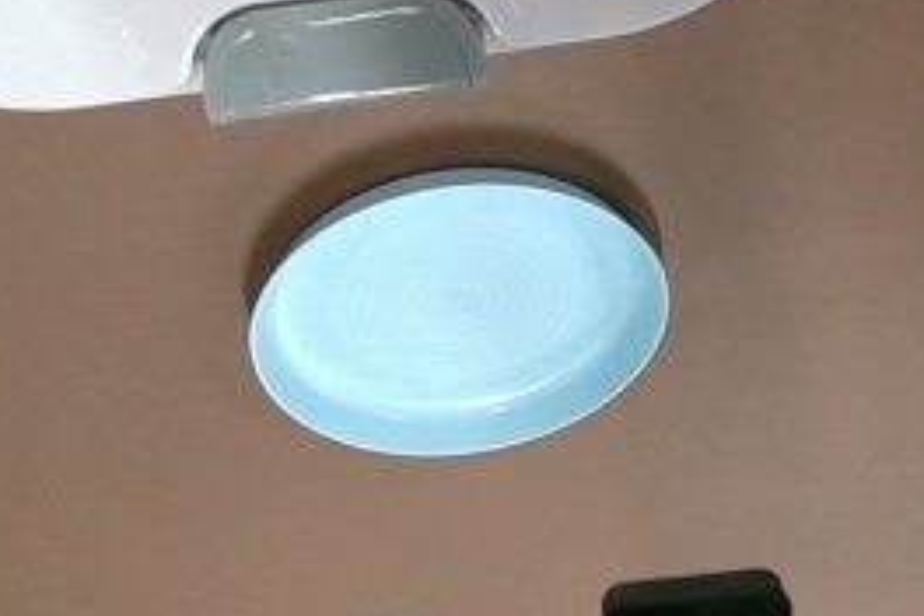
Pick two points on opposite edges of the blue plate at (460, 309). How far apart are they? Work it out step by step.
Real size ~ 18.4 cm
Opposite edges: (253, 311), (666, 311)
Size in the image = 666 - 253 = 413 px
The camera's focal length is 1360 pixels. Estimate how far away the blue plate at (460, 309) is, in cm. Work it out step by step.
Depth = focal length * real size / size in the image = 1360 * 18.4 / 413 = 60.6 cm
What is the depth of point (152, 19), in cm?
28.8
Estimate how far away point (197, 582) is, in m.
0.748
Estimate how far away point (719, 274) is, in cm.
63.6
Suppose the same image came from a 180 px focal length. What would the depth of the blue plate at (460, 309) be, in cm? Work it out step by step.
Depth = focal length * real size / size in the image = 180 * 18.4 / 413 = 8.0 cm
